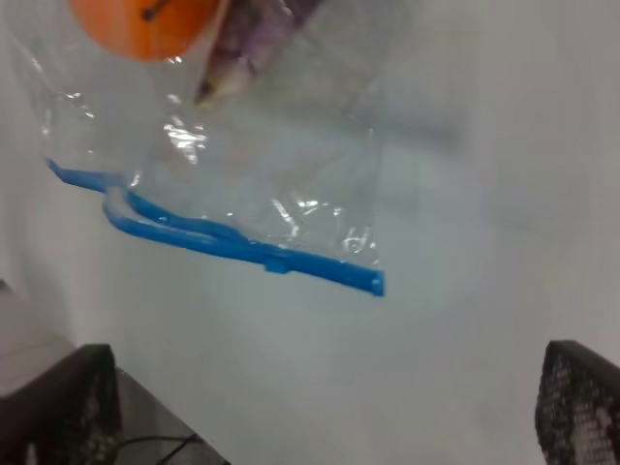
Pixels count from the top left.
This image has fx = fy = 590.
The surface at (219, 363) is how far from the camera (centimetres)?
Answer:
about 41.7 centimetres
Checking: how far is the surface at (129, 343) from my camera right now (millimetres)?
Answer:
about 530 millimetres
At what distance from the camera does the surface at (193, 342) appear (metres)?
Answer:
about 0.439 metres
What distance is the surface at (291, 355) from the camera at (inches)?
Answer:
about 13.8 inches
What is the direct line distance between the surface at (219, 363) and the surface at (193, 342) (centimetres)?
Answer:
about 3.3 centimetres
